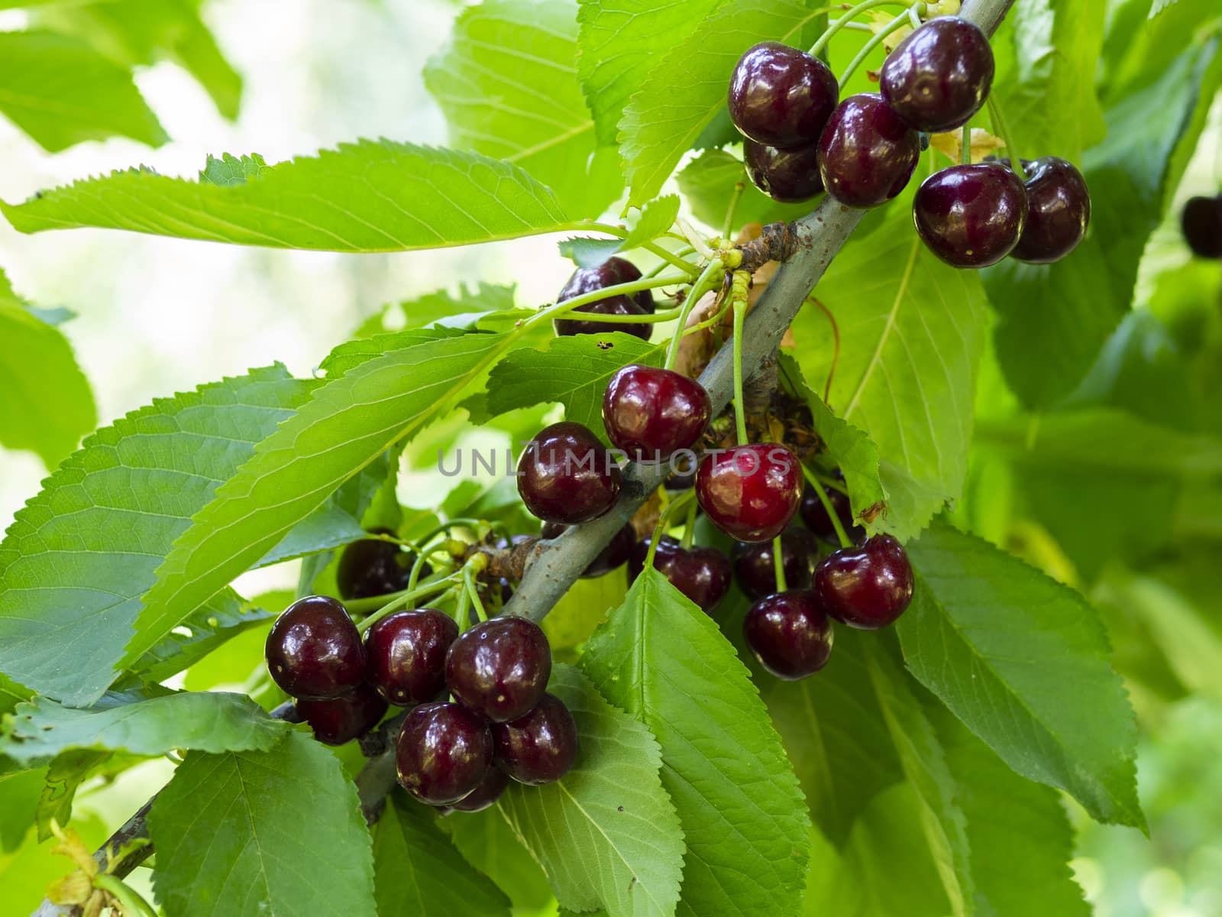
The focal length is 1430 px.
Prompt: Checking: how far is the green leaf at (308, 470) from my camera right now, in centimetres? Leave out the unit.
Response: 28.3

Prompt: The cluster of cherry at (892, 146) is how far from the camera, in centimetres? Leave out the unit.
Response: 29.0

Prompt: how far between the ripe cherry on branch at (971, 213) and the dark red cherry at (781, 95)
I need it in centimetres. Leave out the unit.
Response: 4.7

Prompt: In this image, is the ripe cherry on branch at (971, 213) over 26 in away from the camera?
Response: no

